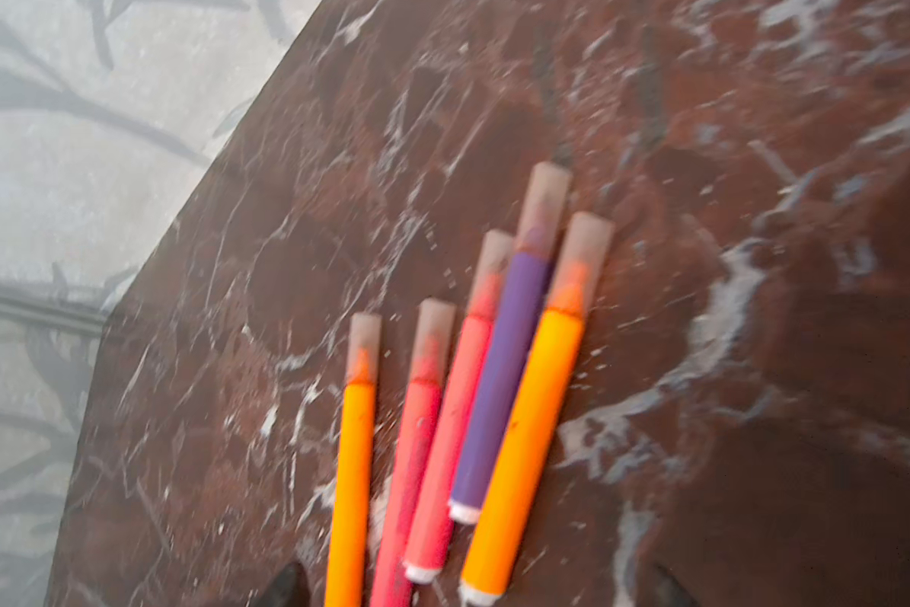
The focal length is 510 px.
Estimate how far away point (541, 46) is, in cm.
25.0
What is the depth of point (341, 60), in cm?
42.2
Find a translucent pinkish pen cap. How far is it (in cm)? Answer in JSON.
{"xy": [496, 248], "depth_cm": 21.7}
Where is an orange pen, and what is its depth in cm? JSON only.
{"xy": [588, 236], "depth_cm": 18.6}
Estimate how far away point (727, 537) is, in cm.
14.0
